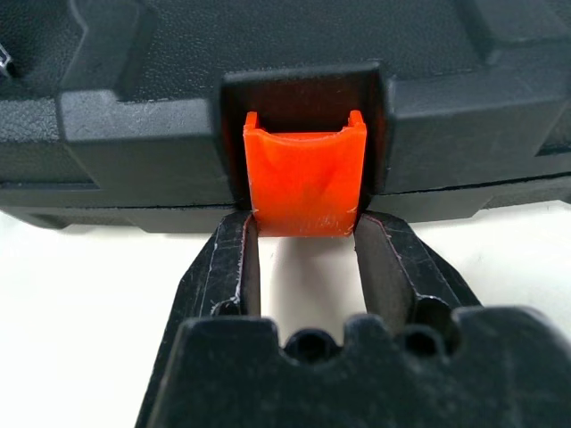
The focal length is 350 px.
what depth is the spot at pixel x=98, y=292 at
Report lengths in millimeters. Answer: Around 119 mm
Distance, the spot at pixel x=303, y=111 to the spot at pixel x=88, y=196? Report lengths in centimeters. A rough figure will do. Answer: Around 6 cm
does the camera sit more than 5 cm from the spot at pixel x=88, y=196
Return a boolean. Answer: True
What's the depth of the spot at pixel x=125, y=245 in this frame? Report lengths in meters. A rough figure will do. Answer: Around 0.13 m
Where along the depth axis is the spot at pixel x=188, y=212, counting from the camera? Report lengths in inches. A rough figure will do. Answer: Around 4 in
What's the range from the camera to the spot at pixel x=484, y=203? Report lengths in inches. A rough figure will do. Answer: Around 4 in
